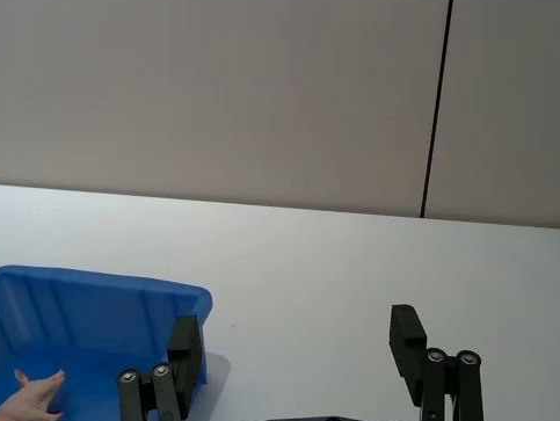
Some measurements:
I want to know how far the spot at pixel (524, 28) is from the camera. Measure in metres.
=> 0.439
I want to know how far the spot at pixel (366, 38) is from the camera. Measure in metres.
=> 0.476
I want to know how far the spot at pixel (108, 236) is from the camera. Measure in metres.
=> 0.534
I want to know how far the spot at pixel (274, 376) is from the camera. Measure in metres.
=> 0.347
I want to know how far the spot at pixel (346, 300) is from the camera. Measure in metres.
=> 0.424
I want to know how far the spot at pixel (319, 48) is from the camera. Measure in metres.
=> 0.492
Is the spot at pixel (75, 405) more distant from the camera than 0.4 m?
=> No.
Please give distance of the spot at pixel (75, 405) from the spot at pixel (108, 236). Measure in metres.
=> 0.245
